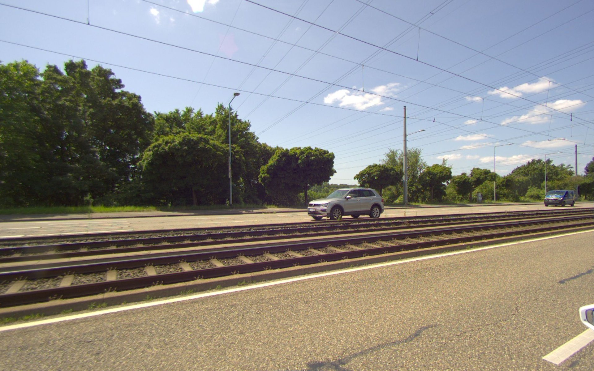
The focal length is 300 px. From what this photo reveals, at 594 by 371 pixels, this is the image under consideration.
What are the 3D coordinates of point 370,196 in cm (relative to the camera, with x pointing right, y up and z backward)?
(383, -45, -1642)

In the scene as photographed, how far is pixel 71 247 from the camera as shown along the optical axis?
817 cm

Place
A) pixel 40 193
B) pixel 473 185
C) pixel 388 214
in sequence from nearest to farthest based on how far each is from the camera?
1. pixel 388 214
2. pixel 40 193
3. pixel 473 185

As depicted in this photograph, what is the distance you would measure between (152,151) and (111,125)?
7940 millimetres

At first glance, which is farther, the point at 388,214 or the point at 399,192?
the point at 399,192

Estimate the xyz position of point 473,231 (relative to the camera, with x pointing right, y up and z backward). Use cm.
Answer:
(680, -163, -1188)

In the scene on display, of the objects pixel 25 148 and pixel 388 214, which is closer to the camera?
pixel 388 214

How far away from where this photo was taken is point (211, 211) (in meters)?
21.3

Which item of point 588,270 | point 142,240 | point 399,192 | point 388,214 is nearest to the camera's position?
point 588,270

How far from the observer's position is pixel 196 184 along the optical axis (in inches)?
972

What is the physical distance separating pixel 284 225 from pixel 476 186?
5052 centimetres

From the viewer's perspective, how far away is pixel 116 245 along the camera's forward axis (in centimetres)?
859

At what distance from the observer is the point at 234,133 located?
40.9 m

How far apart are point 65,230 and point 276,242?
808cm

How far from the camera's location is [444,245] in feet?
24.9

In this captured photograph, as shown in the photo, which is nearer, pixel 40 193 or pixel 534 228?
pixel 534 228

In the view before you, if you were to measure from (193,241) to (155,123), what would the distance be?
28.4 metres

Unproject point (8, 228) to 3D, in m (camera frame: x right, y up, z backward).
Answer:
(-11.12, -1.50, -11.64)

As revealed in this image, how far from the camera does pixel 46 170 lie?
23479mm

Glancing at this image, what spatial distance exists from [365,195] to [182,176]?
1536cm

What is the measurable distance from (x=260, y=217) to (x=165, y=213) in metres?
7.25

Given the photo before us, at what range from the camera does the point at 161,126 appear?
32.9 meters

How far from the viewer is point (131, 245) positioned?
28.5 feet
